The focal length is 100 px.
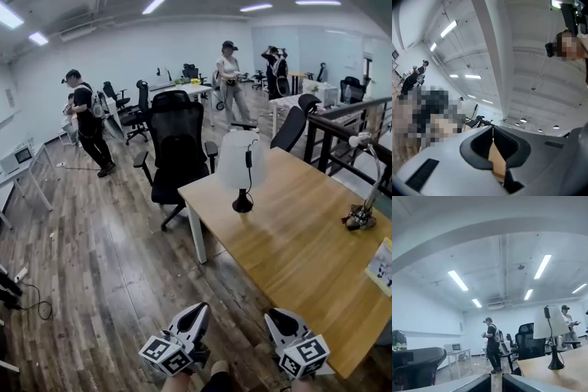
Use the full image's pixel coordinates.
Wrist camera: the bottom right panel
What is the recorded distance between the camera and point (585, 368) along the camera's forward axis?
0.31 meters

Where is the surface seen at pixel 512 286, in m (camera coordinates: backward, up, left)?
(-5.574, 0.443, -1.176)

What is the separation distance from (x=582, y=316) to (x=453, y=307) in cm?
807.8

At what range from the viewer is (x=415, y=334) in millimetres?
2740

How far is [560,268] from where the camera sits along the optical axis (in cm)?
430.5

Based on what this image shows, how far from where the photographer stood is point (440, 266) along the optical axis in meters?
3.39

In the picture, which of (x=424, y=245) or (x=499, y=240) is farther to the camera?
(x=499, y=240)

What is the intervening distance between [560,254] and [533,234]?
159.6cm

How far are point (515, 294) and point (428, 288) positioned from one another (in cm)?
456.6

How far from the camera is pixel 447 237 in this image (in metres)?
1.18

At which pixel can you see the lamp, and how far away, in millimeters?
(553, 328), 446 millimeters

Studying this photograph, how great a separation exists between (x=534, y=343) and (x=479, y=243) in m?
2.85

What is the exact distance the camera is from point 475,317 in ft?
19.87

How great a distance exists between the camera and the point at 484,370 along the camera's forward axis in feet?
8.92

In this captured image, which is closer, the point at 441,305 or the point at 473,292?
the point at 441,305

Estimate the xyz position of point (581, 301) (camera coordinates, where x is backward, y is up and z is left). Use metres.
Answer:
(-5.568, -0.102, -6.041)

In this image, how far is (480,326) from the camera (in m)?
5.82

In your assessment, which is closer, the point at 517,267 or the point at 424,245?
the point at 424,245
